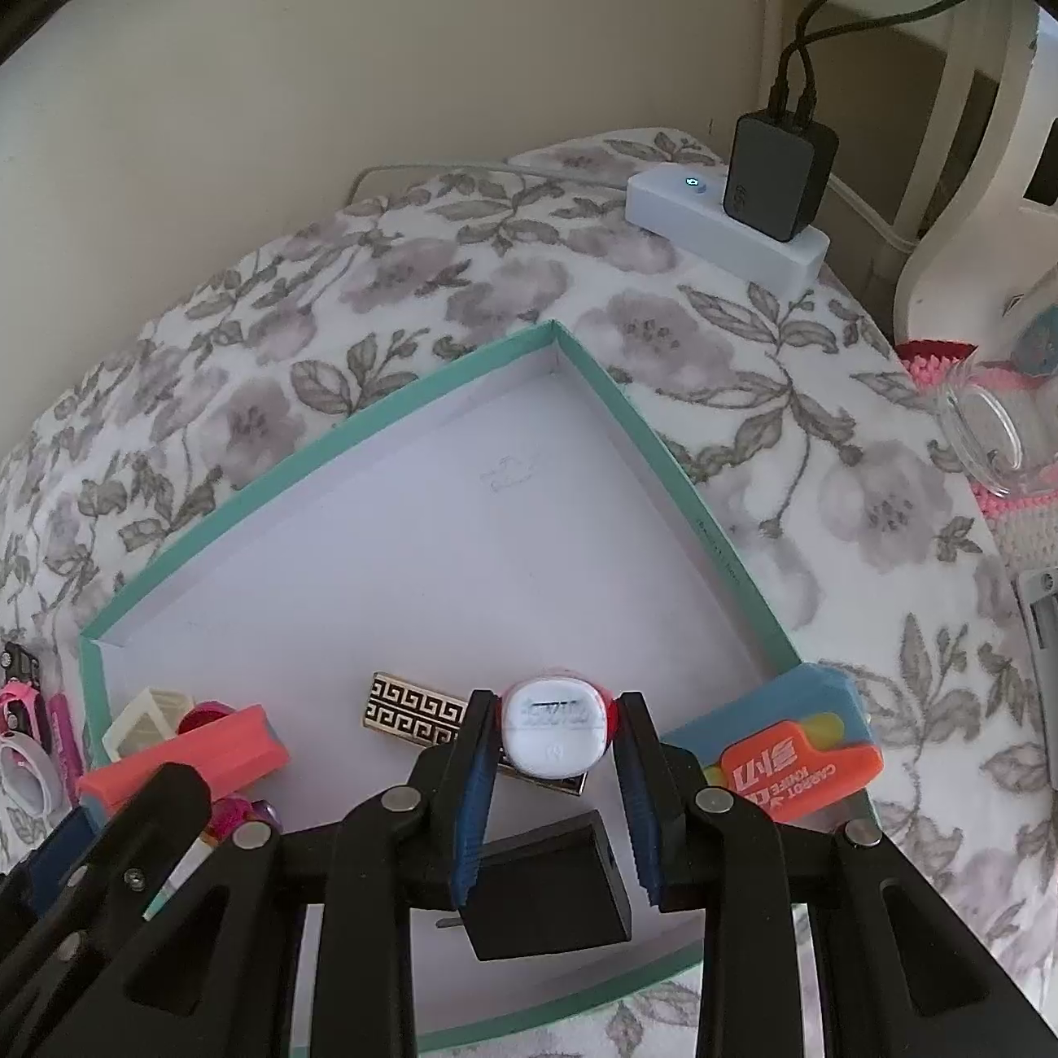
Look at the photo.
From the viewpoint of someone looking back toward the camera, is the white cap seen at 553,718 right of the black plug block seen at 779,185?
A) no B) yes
B
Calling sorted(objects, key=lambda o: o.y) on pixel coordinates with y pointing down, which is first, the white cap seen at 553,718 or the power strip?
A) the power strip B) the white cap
A
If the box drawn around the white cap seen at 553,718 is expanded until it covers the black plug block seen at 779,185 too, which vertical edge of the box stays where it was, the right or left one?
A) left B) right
A
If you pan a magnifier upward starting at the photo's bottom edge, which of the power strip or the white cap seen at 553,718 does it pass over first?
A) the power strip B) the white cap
B
